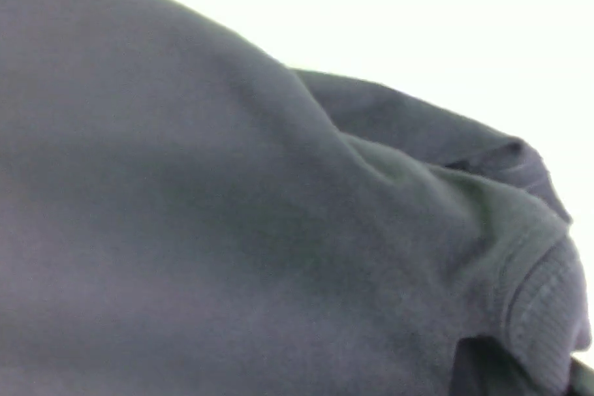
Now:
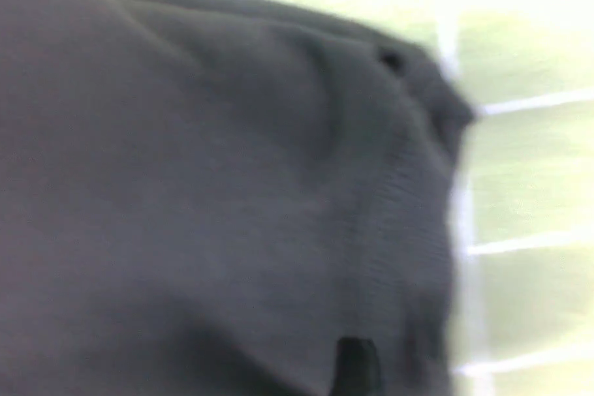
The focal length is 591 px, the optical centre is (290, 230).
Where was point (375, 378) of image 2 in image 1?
on the gripper
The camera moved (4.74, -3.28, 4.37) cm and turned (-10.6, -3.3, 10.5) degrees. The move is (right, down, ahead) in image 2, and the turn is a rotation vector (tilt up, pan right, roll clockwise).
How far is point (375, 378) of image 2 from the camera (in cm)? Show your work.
Same point in image 1: it moves with the camera, so can't triangulate
Estimated depth: about 9.8 cm
